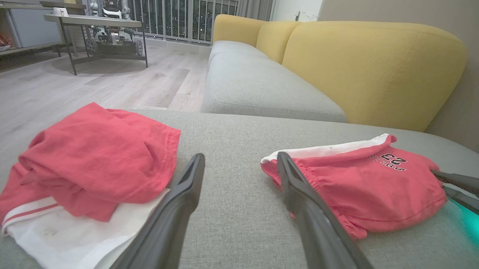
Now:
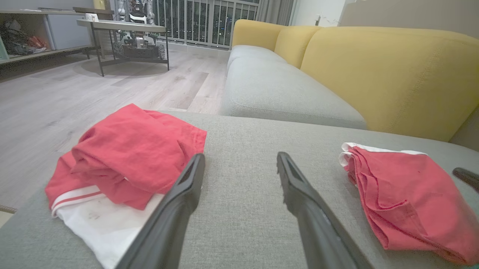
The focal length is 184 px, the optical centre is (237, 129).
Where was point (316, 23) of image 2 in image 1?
[296, 18]
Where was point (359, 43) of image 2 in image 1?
[337, 37]
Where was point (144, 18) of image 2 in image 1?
[119, 13]
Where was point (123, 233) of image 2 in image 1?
[82, 250]
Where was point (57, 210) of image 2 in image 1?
[7, 228]
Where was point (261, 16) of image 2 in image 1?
[241, 11]
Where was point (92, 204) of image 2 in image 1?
[49, 218]
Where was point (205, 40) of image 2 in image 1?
[185, 36]
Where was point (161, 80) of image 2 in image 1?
[139, 78]
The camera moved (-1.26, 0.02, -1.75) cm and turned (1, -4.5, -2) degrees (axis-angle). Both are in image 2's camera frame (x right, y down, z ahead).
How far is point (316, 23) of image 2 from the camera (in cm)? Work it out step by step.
Match in image 1: (296, 18)
Lens distortion: small
Corrected for the turn = (296, 18) rotated by (-1, 4.5, 2) degrees = (316, 22)
Shift in y = 22 - 23 = -1 px, too small to triangulate
Estimated depth ≈ 191.6 cm
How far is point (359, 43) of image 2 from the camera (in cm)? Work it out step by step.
Match in image 1: (337, 37)
Lens distortion: small
Corrected for the turn = (337, 37) rotated by (-1, 4.5, 2) degrees = (359, 41)
Shift in y = 41 - 43 = -2 px, too small to triangulate
Estimated depth ≈ 83.1 cm
